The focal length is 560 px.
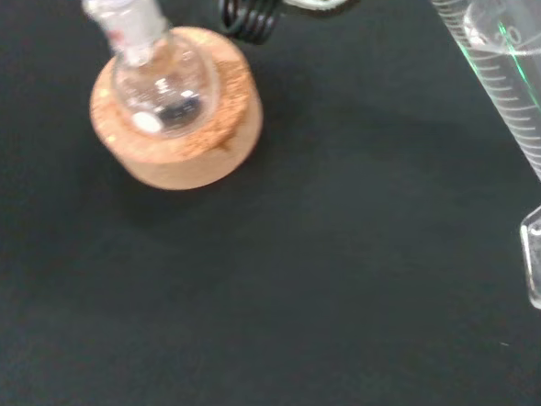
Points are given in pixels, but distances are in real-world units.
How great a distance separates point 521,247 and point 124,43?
0.19 meters

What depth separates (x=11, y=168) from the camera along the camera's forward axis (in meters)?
0.31

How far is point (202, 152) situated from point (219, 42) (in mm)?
57

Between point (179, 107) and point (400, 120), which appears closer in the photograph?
point (179, 107)

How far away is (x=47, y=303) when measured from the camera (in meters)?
0.27

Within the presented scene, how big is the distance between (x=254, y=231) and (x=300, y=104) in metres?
0.07

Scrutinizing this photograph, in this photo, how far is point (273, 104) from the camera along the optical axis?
29.8 cm

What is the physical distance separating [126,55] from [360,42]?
5.14 inches

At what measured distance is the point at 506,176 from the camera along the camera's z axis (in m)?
0.26

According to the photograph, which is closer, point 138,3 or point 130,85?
point 138,3

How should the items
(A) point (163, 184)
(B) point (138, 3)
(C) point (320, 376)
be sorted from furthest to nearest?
(A) point (163, 184) > (C) point (320, 376) > (B) point (138, 3)

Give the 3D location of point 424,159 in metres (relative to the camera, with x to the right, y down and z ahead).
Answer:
(0.075, -0.021, 0.272)

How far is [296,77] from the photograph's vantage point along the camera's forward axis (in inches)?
11.95

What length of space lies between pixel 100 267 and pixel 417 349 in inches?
5.99

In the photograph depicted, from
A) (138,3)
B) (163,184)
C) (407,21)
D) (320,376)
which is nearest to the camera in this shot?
(138,3)

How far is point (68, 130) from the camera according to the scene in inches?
12.25

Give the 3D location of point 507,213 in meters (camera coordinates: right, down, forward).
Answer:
(0.107, 0.005, 0.255)

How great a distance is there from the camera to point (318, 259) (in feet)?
0.85

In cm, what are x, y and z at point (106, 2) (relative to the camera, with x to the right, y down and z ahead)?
(-6.1, -7.5, 21.1)

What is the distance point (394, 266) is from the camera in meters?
0.25

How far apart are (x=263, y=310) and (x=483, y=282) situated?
97 millimetres

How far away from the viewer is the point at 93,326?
0.26 m

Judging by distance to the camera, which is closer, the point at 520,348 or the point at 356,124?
the point at 520,348
